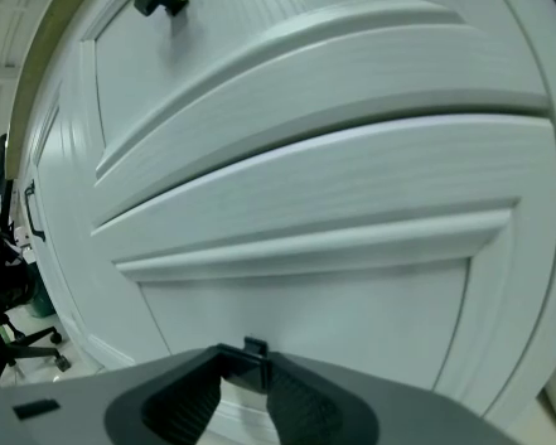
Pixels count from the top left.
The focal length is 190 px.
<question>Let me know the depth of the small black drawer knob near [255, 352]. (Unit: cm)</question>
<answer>8.8 centimeters.</answer>
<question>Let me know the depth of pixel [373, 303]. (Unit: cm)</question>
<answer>7.1 centimeters.</answer>
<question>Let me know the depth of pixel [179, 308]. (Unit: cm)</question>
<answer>10.3 centimeters.</answer>
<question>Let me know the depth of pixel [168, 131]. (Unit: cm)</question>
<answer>7.9 centimeters.</answer>
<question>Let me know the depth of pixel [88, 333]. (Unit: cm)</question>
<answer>21.1 centimeters.</answer>
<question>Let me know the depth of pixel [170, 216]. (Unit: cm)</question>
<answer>8.5 centimeters.</answer>
